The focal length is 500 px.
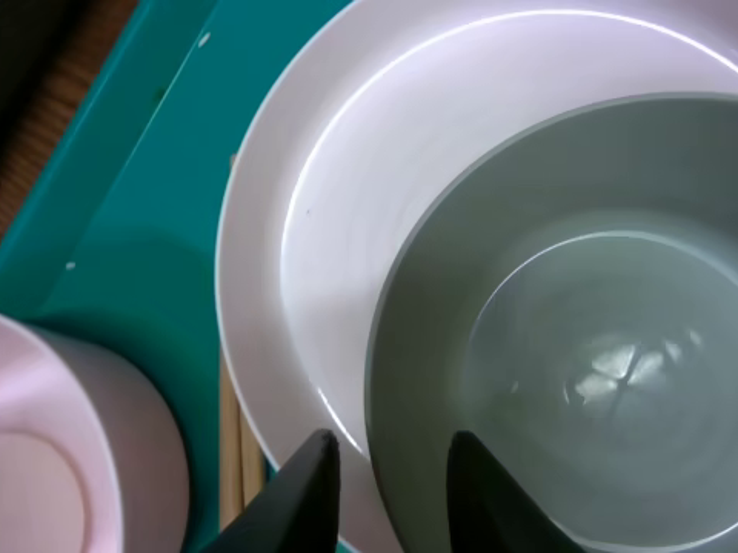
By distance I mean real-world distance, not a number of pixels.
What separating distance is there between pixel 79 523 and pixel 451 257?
0.492ft

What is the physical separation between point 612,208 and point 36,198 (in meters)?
0.19

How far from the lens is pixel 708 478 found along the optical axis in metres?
0.12

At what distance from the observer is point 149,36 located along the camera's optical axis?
18.2 cm

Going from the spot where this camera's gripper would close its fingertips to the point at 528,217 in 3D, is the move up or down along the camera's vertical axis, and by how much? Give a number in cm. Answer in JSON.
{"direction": "up", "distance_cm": 4.9}

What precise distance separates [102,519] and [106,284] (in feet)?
0.26

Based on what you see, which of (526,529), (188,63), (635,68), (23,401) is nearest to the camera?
(526,529)

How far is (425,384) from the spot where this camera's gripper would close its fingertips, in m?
0.03

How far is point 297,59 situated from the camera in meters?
0.15

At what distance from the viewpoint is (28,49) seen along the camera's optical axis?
0.634 feet

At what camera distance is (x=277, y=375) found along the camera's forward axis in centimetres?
15.0

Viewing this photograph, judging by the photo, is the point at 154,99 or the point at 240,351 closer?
the point at 240,351

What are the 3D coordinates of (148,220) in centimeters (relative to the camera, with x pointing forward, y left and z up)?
(18.3, 7.9, 2.0)

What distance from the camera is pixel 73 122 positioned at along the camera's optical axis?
18.0 centimetres

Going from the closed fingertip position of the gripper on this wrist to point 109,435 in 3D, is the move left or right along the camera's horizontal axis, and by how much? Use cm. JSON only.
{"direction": "left", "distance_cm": 6.9}

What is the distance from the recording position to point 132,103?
0.608ft

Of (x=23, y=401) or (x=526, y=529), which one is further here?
(x=23, y=401)

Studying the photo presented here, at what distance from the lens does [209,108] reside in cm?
18.3

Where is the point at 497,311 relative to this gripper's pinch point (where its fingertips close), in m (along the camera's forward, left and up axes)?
(0.038, -0.031, 0.025)

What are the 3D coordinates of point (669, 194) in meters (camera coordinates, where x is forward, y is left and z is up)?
(0.116, -0.072, 0.020)

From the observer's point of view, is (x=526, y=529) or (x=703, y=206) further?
(x=703, y=206)

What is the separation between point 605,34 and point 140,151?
164mm

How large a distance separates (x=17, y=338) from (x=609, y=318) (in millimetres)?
169

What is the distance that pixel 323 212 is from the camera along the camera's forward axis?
0.16 m

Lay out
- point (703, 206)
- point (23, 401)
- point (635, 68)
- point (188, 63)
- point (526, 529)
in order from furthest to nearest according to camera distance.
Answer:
point (188, 63)
point (23, 401)
point (635, 68)
point (703, 206)
point (526, 529)

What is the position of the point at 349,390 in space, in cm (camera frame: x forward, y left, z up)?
(15.1, 0.6, -3.5)

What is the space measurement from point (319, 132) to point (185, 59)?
0.07m
